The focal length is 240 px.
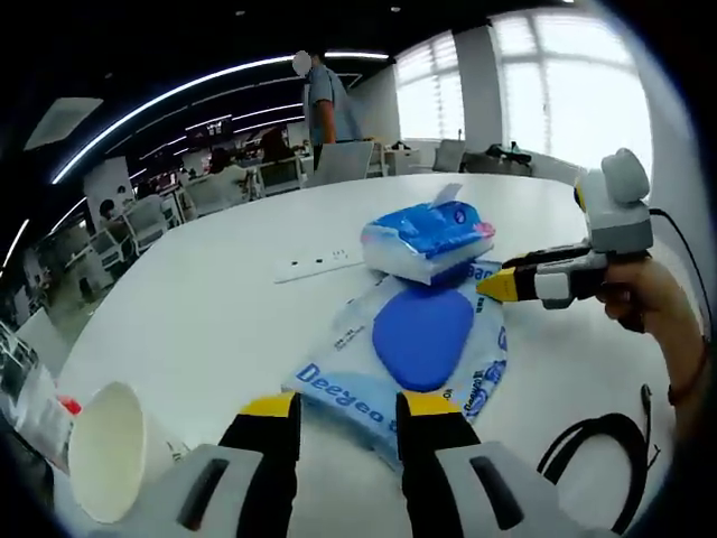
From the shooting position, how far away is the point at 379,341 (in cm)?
17.0

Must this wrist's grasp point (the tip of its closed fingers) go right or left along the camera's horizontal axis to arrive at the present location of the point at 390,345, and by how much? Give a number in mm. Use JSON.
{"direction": "right", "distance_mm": 28}

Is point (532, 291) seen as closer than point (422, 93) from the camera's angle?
Yes

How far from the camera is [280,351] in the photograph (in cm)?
19.1

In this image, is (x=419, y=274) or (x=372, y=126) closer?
(x=419, y=274)

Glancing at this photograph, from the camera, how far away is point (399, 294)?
0.695 ft

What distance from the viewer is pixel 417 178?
0.821 metres

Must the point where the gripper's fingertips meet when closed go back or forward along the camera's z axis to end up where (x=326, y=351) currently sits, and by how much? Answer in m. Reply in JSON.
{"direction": "forward", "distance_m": 0.035}

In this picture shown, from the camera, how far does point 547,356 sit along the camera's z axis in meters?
0.146

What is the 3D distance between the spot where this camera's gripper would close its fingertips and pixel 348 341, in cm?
4.7

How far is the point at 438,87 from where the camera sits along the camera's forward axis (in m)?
2.503

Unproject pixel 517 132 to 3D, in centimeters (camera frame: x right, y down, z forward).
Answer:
(170.3, -159.5, 166.8)

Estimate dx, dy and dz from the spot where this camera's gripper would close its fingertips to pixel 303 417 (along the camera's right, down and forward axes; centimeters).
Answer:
(-3.2, 3.9, 1.5)

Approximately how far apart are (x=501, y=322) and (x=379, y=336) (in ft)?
0.359

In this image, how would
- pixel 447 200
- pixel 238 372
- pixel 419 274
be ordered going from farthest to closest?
pixel 447 200
pixel 419 274
pixel 238 372

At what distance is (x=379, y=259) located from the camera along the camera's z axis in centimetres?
24.4

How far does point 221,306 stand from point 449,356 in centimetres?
25.0

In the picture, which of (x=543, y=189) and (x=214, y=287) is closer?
(x=214, y=287)

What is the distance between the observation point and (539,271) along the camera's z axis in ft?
0.492

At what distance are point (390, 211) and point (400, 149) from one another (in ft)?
9.826

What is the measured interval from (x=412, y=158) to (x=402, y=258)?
3298 mm

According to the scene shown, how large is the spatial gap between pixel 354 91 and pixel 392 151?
4.111 m

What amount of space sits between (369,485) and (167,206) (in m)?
3.352

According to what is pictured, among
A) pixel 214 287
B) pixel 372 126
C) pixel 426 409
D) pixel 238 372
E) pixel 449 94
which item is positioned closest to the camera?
pixel 426 409

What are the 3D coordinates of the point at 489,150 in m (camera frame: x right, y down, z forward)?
(1.359, -1.356, 1.843)

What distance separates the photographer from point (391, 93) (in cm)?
360.9

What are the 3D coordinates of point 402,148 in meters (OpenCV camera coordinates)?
(0.678, -1.932, 2.932)
